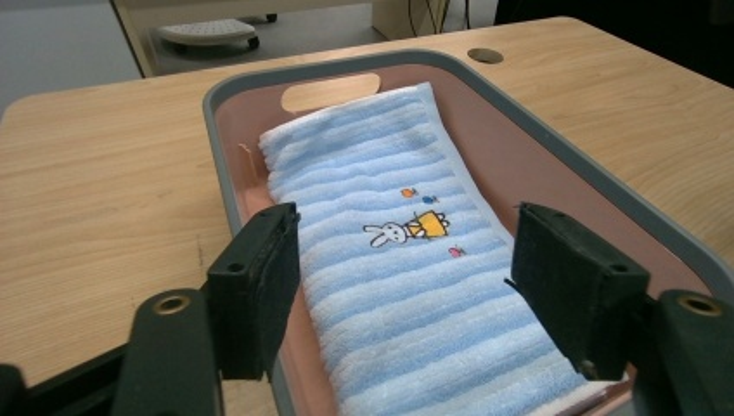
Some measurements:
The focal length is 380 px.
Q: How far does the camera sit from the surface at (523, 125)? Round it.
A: 0.25 m.
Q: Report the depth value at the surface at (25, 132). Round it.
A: 0.35 m.
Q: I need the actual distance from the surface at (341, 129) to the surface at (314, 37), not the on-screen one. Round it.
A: 1.81 m.
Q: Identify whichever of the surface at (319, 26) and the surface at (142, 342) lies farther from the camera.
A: The surface at (319, 26).
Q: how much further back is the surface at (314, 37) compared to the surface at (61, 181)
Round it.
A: 1.60 m.
